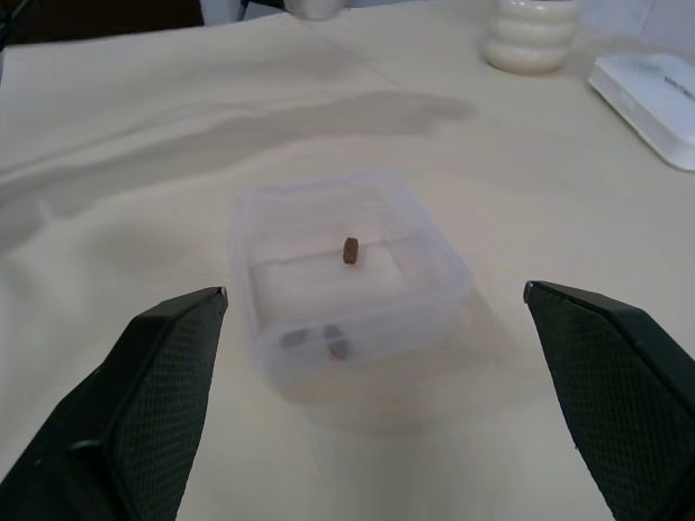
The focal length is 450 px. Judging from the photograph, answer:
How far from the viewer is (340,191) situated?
31.5cm

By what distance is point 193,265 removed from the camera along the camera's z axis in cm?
26.0

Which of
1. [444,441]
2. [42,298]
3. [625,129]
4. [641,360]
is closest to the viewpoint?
[641,360]

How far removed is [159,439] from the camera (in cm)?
6.5

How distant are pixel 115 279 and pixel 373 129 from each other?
247 mm

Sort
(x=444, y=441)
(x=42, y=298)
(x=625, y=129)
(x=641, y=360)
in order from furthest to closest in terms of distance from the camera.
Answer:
(x=625, y=129) > (x=42, y=298) > (x=444, y=441) > (x=641, y=360)

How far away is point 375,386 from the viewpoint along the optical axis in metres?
0.202

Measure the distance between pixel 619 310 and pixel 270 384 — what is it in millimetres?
158

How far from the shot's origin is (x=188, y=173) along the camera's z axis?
33.4 centimetres

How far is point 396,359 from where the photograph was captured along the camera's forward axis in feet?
0.698

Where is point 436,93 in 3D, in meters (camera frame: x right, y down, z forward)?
(0.093, -0.173, 0.456)

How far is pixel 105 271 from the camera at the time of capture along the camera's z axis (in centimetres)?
25.6

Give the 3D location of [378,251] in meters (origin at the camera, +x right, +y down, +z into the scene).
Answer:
(0.019, -0.006, 0.269)

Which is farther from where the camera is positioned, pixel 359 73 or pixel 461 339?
pixel 359 73

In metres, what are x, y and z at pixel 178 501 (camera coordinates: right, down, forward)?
(-0.028, 0.040, 0.073)

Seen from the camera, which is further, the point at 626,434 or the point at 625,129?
the point at 625,129

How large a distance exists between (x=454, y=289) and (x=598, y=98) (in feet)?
1.116

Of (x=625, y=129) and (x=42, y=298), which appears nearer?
(x=42, y=298)

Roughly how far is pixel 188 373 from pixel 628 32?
2.537ft

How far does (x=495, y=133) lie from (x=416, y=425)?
0.295 meters

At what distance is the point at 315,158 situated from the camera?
354 mm

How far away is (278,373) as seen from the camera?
206mm

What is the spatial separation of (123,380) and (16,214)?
30.9 centimetres
